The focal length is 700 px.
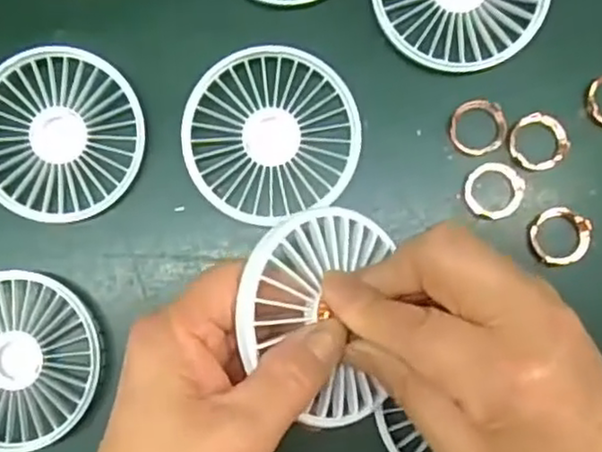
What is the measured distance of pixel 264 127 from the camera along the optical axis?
0.35 metres

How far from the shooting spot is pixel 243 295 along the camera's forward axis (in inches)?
10.59

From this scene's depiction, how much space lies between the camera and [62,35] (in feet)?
1.20

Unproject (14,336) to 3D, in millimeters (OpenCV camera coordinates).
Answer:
(-148, 57, 353)

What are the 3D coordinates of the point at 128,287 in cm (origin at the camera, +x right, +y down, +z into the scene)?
(-9.0, 3.2, 36.0)

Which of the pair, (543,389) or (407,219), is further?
(407,219)

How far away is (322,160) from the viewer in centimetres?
35.9

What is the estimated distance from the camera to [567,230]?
359mm

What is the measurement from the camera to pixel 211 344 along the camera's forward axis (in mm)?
262

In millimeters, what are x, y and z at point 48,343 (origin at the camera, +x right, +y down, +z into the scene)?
(-131, 61, 355)

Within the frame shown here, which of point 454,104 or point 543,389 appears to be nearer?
point 543,389

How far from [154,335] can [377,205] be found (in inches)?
5.97

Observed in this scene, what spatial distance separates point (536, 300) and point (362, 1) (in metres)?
0.19

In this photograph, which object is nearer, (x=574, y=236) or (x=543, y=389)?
(x=543, y=389)

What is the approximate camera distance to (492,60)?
0.36 m

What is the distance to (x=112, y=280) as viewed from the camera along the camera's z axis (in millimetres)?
360

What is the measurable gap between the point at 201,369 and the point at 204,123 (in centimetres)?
14.4

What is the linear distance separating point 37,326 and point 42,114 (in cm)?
11.0

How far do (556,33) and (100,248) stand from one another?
0.840 feet

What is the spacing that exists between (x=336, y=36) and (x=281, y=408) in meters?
0.20

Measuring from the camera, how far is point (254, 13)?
36.8 cm
